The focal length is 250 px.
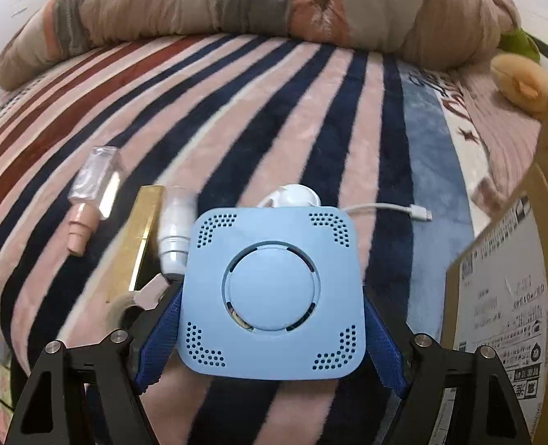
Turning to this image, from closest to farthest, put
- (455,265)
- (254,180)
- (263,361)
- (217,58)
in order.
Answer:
(263,361) < (455,265) < (254,180) < (217,58)

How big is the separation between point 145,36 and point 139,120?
0.45 metres

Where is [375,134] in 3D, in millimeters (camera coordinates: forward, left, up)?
(234, -105, 90)

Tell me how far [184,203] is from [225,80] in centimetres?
22.6

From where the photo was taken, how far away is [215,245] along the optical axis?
0.11 meters

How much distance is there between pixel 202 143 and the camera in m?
0.21

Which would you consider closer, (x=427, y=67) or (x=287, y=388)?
(x=287, y=388)

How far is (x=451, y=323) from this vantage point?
11.6 centimetres

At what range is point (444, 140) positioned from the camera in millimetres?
241

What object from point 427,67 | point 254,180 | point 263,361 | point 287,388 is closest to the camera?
point 263,361

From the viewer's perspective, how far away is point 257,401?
4.15 inches

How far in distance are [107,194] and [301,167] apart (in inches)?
6.18

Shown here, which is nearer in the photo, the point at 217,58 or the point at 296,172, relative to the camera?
the point at 296,172

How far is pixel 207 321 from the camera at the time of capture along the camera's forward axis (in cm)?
9.5

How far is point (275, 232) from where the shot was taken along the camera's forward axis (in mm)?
112

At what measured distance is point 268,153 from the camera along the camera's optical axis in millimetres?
207

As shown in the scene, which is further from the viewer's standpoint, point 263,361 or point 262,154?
point 262,154

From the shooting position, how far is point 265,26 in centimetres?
41.1

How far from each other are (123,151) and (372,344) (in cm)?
25.1

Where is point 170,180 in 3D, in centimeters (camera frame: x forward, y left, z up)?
(18.6, 8.2, 3.3)

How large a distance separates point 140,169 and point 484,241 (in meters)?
0.26

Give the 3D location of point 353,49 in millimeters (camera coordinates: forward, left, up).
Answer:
(419, -169, 364)

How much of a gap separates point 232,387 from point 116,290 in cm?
8.5
